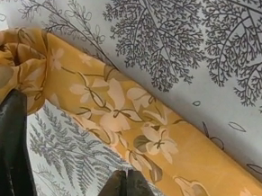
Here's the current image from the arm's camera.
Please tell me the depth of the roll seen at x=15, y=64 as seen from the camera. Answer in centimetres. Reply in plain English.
That's 20.9 cm.
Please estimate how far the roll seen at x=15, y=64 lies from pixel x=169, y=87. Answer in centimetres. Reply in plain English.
About 8.9 cm apart.
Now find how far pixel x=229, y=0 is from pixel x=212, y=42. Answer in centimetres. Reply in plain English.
~1.7 cm
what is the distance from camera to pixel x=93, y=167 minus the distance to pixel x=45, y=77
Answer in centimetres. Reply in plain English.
3.8 cm farther.
